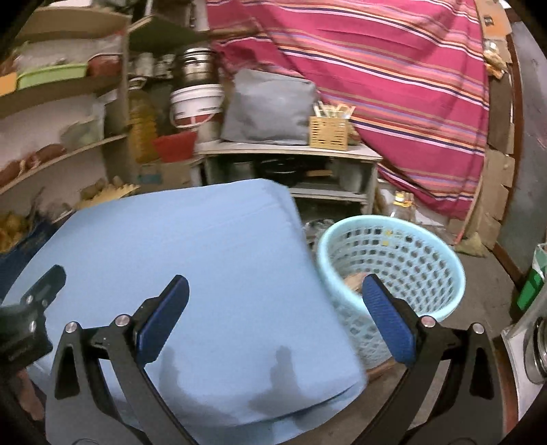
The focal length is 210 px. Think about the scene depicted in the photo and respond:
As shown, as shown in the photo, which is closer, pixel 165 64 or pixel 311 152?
pixel 311 152

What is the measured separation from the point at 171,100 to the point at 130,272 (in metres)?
1.051

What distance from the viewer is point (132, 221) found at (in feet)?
1.412

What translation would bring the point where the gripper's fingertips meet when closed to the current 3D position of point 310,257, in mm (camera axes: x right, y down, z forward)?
(56, 24, 189)

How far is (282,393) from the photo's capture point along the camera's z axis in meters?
0.139

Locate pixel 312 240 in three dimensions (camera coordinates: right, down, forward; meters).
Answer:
(0.197, 0.108, 1.041)

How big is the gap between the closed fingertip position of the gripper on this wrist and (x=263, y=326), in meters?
0.113

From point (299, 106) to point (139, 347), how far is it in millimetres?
905

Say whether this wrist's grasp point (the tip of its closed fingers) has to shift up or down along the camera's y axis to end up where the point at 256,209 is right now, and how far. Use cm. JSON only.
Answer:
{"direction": "up", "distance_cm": 5.6}

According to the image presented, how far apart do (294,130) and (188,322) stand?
0.816 m

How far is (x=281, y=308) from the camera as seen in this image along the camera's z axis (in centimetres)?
22.9

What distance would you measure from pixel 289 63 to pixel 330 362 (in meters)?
1.264

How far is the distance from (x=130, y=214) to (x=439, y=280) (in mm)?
708

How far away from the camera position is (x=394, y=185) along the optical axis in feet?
3.739

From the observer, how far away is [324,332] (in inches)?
7.68

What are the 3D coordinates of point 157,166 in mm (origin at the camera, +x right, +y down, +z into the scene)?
(-517, -231, 830)

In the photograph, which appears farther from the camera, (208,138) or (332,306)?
(208,138)

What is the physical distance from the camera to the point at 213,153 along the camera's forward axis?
2.803ft

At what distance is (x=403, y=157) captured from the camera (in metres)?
1.004

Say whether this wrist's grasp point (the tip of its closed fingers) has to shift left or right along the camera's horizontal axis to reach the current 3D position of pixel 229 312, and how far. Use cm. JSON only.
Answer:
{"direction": "left", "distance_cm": 5.1}

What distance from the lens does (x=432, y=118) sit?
84.9 cm

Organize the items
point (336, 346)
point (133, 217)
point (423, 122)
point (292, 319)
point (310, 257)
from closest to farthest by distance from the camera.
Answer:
point (336, 346) → point (292, 319) → point (310, 257) → point (133, 217) → point (423, 122)

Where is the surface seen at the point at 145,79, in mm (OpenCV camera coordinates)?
(-696, -758, 809)

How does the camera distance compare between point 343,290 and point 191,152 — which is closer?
point 343,290

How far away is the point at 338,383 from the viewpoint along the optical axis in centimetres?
14.2

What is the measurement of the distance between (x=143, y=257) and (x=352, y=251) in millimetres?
394

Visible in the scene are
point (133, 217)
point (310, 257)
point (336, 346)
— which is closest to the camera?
point (336, 346)
